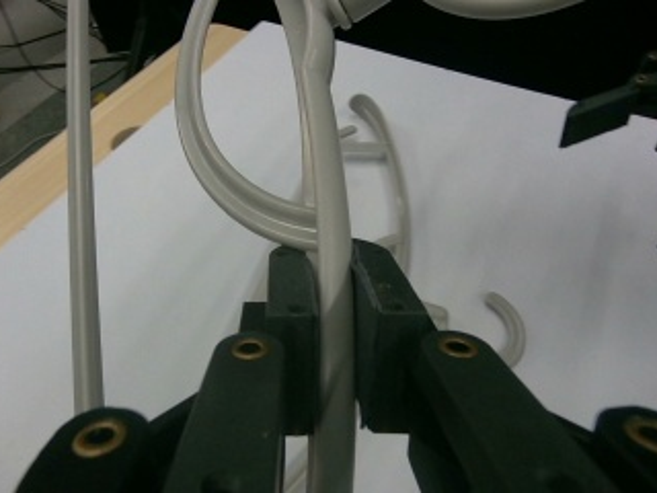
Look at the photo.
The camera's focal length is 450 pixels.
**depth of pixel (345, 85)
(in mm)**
498 millimeters

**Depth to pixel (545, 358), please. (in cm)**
32 centimeters

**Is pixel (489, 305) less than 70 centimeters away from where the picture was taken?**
yes

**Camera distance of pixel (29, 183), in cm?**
43 centimeters

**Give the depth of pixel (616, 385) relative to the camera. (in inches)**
12 inches

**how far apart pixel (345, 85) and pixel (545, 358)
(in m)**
0.34 meters

